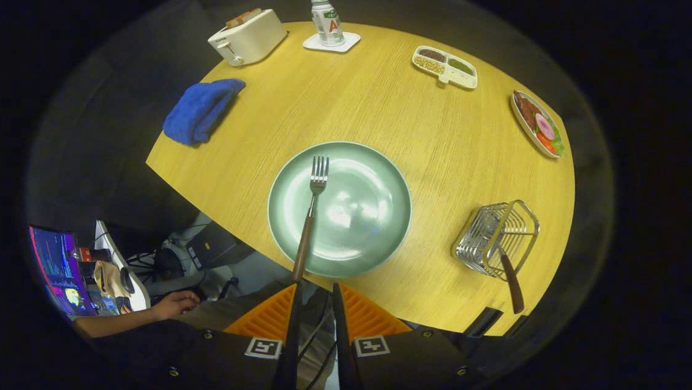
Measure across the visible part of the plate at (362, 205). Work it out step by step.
Actual size ≈ 20.8 cm
Edges: (267, 209), (411, 209)
Apparent size = 411 - 267 = 144 px
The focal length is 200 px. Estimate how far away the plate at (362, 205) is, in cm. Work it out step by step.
Depth = focal length * actual size / apparent size = 200 * 20.8 / 144 = 28.9 cm
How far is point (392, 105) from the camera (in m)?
0.305
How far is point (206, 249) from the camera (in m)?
0.752
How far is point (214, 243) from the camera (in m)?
0.734
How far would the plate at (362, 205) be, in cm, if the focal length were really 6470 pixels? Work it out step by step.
Depth = focal length * actual size / apparent size = 6470 * 20.8 / 144 = 934.6 cm
